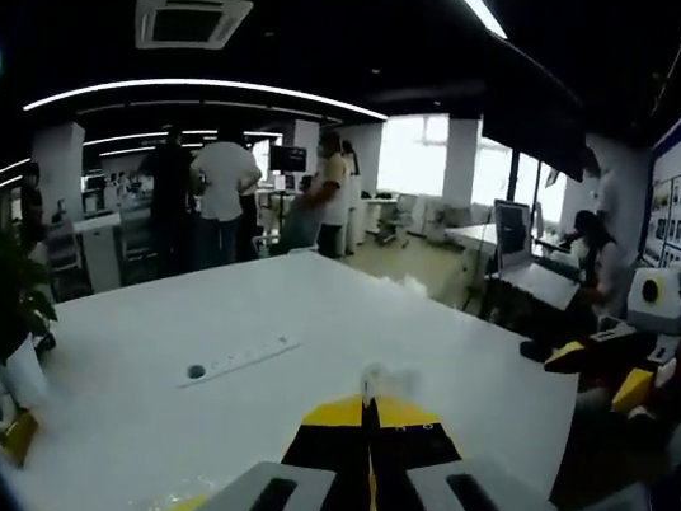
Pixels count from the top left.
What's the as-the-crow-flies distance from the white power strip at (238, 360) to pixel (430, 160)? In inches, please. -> Around 213.2 in, point to point.
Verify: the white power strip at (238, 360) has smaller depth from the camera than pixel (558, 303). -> Yep.
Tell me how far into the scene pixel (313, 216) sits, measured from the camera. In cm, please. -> The camera is 233.1 cm from pixel (313, 216).
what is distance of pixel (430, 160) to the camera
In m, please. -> About 5.044 m.
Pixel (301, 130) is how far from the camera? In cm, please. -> The camera is 641.8 cm from pixel (301, 130).
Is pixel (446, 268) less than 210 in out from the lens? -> Yep.
